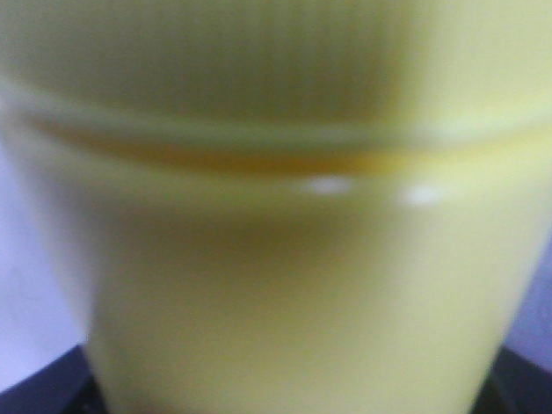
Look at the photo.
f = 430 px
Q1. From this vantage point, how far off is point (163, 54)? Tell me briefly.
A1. I'd say 14.8 cm.

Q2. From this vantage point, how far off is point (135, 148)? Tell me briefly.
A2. I'd say 13.1 cm.

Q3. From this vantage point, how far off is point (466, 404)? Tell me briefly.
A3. I'd say 6.3 cm.

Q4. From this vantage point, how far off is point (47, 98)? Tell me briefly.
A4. I'd say 14.2 cm.

